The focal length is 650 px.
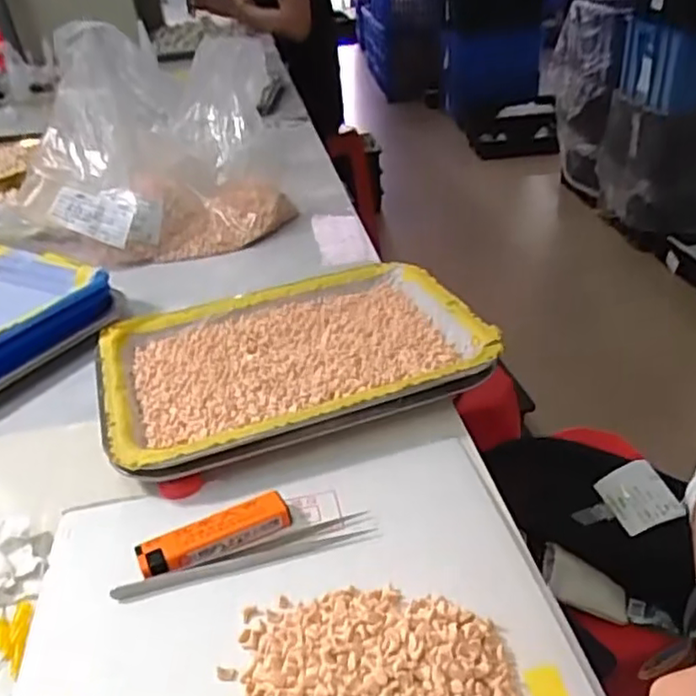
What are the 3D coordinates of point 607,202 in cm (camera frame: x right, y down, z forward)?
(97.9, -52.3, 253.1)

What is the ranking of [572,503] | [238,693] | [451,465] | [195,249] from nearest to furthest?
[238,693] → [451,465] → [572,503] → [195,249]

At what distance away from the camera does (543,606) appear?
0.29m

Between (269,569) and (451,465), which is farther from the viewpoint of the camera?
(451,465)

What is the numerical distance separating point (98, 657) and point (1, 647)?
0.06 m

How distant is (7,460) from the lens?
0.43m

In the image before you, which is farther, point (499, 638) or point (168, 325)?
point (168, 325)

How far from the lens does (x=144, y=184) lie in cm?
71.0

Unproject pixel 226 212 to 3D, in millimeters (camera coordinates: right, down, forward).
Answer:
(-123, -131, 706)

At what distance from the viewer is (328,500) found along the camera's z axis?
1.195 feet

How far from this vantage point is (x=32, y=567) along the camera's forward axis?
1.128 ft

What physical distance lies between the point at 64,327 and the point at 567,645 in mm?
438

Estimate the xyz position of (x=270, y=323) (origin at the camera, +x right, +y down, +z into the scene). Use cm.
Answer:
(-5.8, -1.4, 51.4)

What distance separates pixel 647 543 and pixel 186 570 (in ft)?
1.49

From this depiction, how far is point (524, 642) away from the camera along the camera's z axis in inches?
10.69

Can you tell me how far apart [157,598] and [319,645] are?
0.10m

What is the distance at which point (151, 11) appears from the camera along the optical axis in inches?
74.00

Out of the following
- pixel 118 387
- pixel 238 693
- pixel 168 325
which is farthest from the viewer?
pixel 168 325

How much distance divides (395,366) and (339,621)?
0.668ft

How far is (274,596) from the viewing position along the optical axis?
0.995ft

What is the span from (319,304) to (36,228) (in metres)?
0.31

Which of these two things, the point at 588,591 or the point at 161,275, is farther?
the point at 161,275

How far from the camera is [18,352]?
0.50 metres
